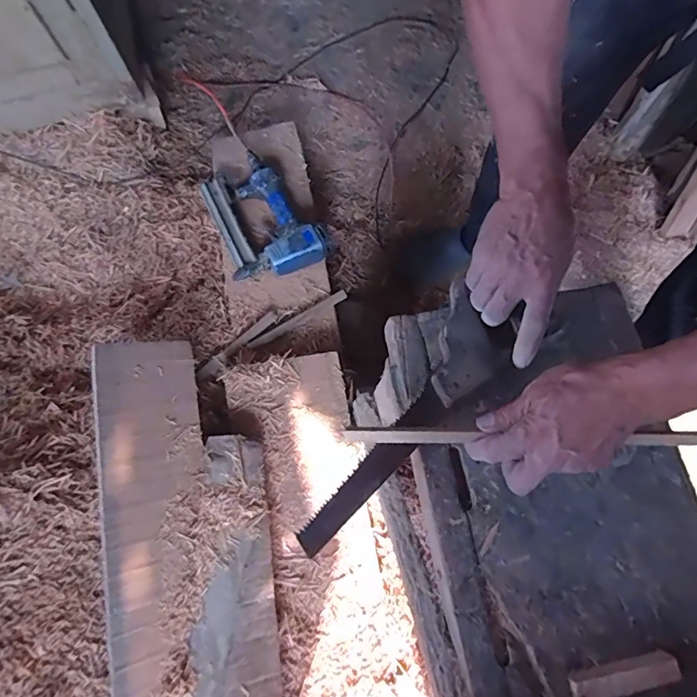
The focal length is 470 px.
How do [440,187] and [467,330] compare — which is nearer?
[467,330]

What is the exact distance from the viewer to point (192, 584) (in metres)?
0.585

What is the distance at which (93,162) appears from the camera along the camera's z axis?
88.8cm

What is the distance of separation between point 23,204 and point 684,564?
3.789 ft

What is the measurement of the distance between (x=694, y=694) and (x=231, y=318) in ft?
2.312

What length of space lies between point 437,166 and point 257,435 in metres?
0.762

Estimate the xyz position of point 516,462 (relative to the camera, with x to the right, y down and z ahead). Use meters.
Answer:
(0.147, 0.098, 0.417)

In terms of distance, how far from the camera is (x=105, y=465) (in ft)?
1.879

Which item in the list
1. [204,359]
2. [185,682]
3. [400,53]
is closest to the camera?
[185,682]

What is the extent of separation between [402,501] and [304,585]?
216 millimetres

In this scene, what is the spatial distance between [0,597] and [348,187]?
0.915 metres

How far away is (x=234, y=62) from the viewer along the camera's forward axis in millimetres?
1162

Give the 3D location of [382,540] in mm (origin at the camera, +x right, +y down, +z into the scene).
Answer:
(48, 276, 689)

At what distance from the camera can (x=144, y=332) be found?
2.524 ft

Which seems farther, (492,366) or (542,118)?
(492,366)

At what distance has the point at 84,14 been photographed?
71.8cm

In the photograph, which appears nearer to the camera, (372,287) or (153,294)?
(153,294)

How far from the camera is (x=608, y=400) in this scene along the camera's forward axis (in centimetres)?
36.4

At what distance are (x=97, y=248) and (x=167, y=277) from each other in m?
0.143

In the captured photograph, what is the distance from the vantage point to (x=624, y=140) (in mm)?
1098

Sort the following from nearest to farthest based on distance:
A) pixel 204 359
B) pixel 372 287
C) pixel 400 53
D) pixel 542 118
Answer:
pixel 542 118
pixel 204 359
pixel 372 287
pixel 400 53

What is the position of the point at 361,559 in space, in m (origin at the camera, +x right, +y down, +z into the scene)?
(0.017, 0.292, 0.665)

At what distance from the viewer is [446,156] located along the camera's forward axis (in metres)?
1.083
